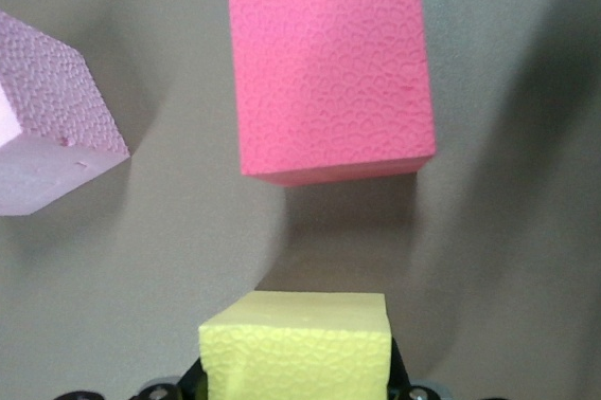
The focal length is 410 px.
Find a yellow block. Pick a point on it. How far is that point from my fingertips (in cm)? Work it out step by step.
Where the fingertips would meet: pixel (303, 369), depth ≈ 16.4 cm
Yellow block: pixel (297, 362), depth ≈ 12.0 cm
Forward = object depth − fingertip depth = 12.0 − 16.4 = -4.4 cm
Right of the fingertips ≈ 0.1 cm
Down from the fingertips ≈ -1.9 cm
Straight-line distance = √(forward² + right² + down²) = √((-4.4)² + 0.1² + (-1.9)²) = 4.8 cm
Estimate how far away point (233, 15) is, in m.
0.129
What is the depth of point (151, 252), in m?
0.196
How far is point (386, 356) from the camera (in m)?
0.120
